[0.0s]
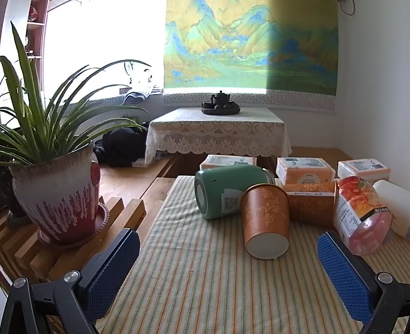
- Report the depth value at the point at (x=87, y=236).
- Around 315 millimetres.
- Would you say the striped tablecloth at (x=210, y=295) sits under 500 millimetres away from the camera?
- Yep.
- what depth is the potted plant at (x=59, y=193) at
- Around 247 millimetres.
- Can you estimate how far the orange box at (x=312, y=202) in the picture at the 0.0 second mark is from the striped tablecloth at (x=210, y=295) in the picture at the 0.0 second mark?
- Around 195 millimetres.
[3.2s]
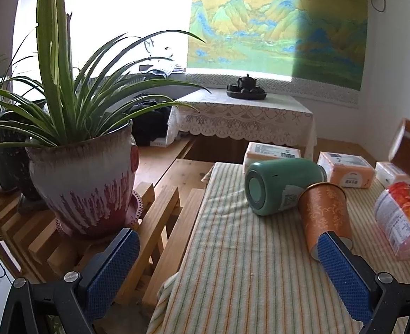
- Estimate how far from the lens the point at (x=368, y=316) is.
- Around 45 millimetres.
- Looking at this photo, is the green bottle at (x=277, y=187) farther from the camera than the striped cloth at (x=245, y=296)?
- Yep.
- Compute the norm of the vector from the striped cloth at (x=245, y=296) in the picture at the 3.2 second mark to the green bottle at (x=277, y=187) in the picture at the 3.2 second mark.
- Around 145 millimetres.
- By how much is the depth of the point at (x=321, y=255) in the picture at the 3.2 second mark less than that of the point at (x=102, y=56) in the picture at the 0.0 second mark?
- 1770 millimetres.
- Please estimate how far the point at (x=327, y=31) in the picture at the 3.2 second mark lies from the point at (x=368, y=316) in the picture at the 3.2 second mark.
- Around 1899 millimetres.
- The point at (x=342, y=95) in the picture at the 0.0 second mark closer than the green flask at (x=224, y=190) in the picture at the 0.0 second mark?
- Nope.
